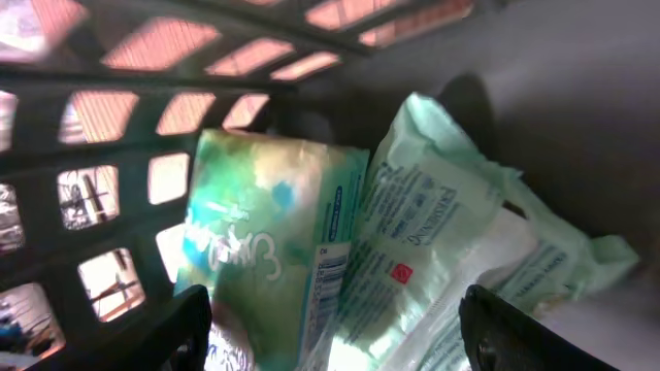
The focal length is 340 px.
How far back from the lens is the barcode strip near (328,283) in m?
0.089 metres
I want to know how far the green packet near (263,247) is from the camera. In m, please.
0.086 metres
The barcode strip near (328,283) to the green packet near (263,247), how far in m?
0.020 metres
The basket near (114,135) and the pale packet near (433,227): distance in m?
0.087 metres
